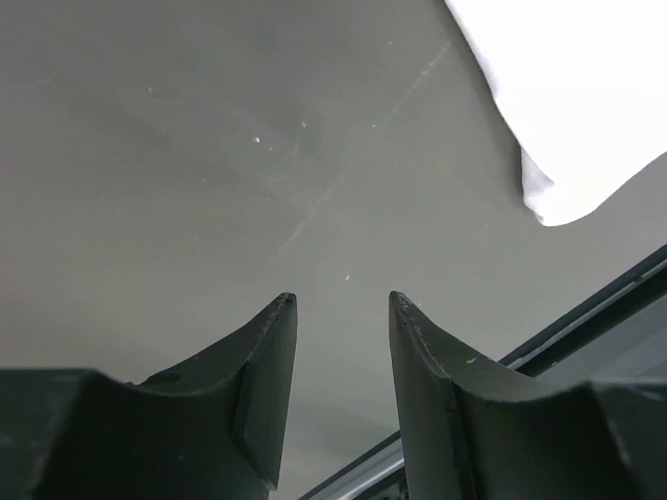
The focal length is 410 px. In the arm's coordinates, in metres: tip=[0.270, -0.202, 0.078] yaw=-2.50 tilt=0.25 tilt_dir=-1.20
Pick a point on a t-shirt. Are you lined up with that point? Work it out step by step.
T-shirt: pixel (568, 94)
Going straight down, the gripper lands at: (333, 212)
Gap right in the image ≈ 0.100 m
Gap up in the image ≈ 0.055 m
Image right, in the arm's axes = (cos(yaw), sin(yaw)) = (cos(-2.50), sin(-2.50)) = (-0.801, -0.598)
Image up, in the arm's axes = (-sin(yaw), cos(yaw)) = (0.598, -0.801)
Move = gap right · image right + gap up · image up = 0.100 · (-0.801, -0.598) + 0.055 · (0.598, -0.801) = (-0.047, -0.104) m
Target = tip + move = (0.270, -0.202) + (-0.047, -0.104) = (0.223, -0.306) m
Distance to move = √((-0.047)² + (-0.104)²) = 0.114 m
Lined up (within 0.02 m)? 0.114 ≥ 0.02, so no
